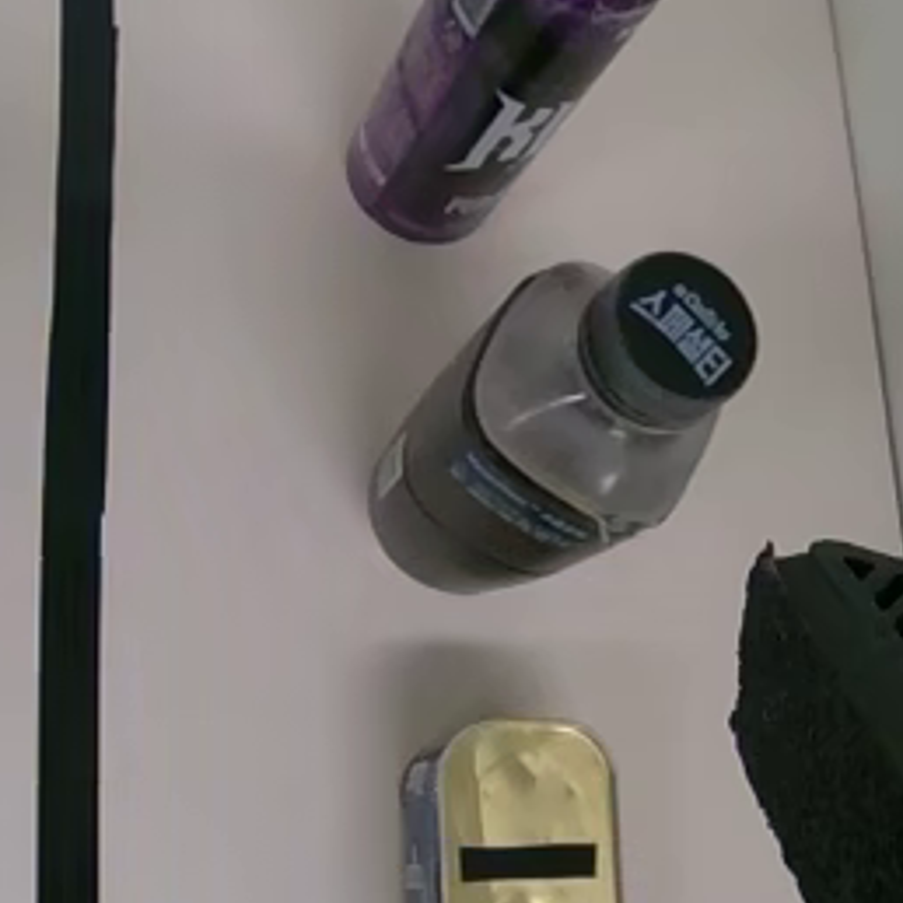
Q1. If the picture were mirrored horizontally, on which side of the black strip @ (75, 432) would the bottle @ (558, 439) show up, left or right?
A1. left

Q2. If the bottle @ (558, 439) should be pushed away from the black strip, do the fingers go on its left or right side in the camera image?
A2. left

